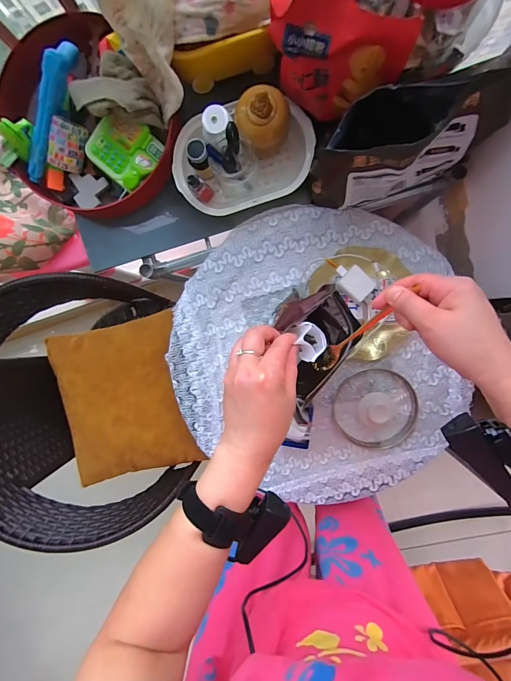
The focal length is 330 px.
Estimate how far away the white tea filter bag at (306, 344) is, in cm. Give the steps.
Edges: (298, 323), (315, 362)
Actual size ≈ 4.5 cm
Size in the image = sqrt((315 - 298)^2 + (362 - 323)^2) = 43 px
Depth = focal length * actual size / size in the image = 330 * 4.5 / 43 = 34.5 cm
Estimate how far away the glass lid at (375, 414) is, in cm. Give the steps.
Edges: (332, 409), (418, 409)
Actual size ≈ 15.9 cm
Size in the image = 418 - 332 = 86 px
Depth = focal length * actual size / size in the image = 330 * 15.9 / 86 = 61.0 cm
